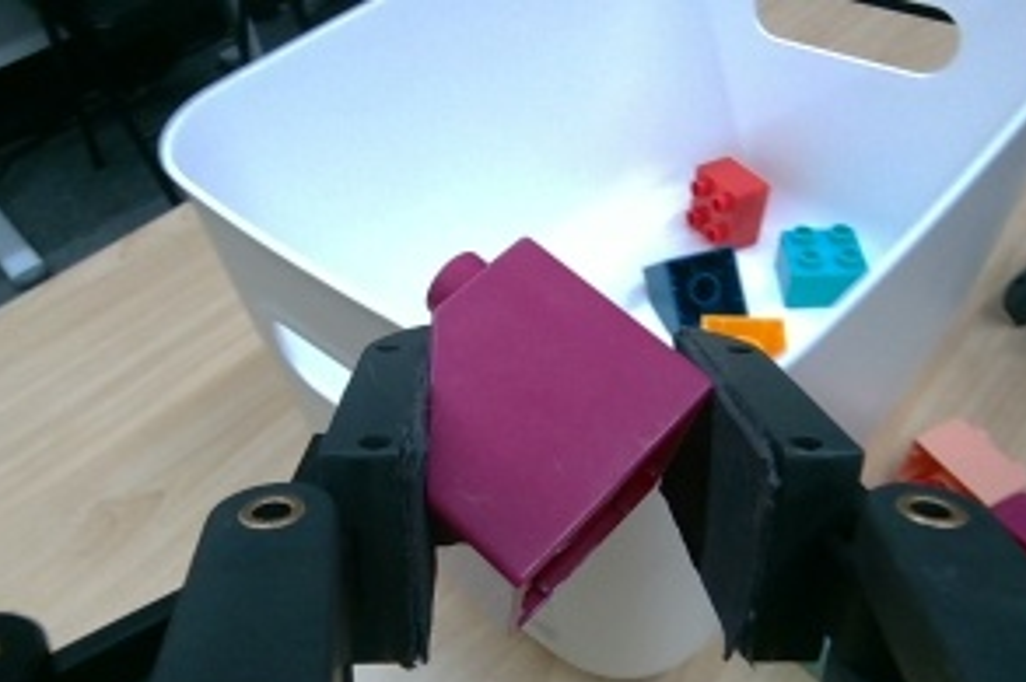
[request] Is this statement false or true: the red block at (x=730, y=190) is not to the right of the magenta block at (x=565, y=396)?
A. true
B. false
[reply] B
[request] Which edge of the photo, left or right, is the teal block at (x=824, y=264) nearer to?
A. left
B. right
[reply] B
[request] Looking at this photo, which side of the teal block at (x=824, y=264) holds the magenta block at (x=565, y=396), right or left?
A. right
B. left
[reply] B
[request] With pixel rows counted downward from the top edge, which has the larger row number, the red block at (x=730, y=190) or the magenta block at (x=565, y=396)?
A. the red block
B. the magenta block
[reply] B
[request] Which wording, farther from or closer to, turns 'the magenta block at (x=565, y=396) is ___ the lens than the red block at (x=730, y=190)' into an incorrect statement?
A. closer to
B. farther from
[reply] B
